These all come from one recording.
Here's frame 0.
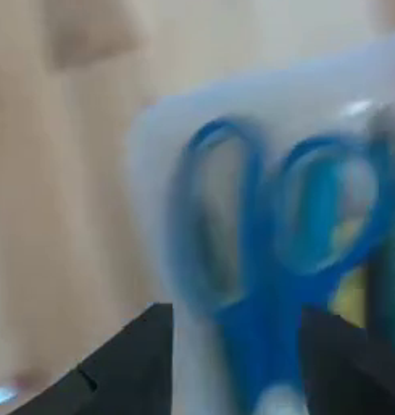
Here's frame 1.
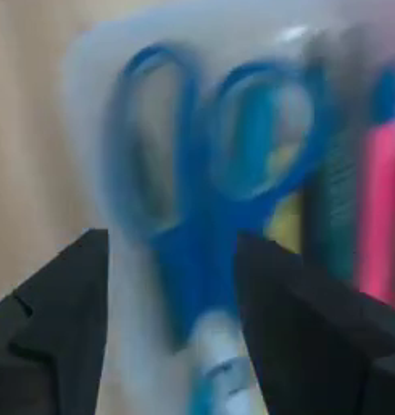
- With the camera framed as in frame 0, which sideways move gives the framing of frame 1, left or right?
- right
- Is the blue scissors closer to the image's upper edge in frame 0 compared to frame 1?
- no
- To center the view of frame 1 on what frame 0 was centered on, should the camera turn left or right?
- left
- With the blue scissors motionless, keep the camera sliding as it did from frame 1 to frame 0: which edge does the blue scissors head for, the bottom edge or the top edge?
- the bottom edge
